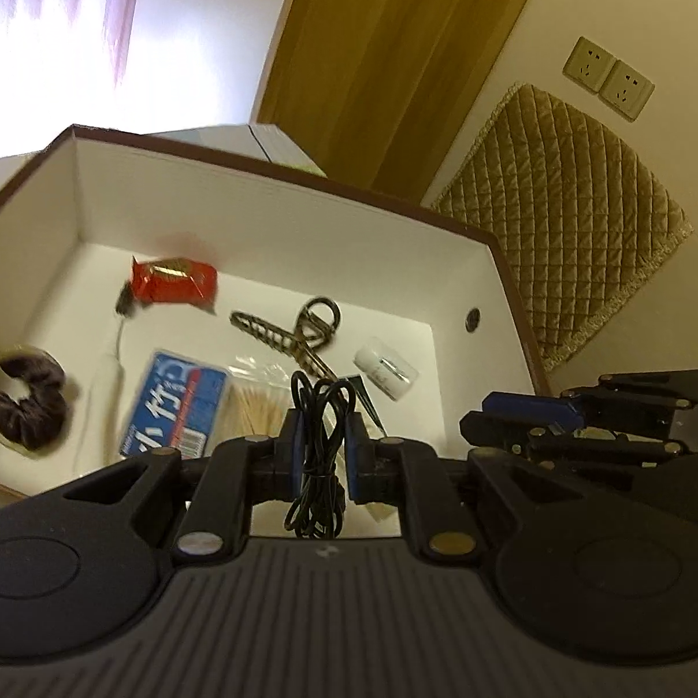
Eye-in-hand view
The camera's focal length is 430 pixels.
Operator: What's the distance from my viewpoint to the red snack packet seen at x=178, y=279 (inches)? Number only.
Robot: 12.1
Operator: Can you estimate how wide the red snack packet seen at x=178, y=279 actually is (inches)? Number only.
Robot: 1.4
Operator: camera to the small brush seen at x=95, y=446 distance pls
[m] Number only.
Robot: 0.225
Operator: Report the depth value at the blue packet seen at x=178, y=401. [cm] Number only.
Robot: 24.4
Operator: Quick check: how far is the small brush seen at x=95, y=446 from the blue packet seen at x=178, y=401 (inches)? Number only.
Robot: 2.4
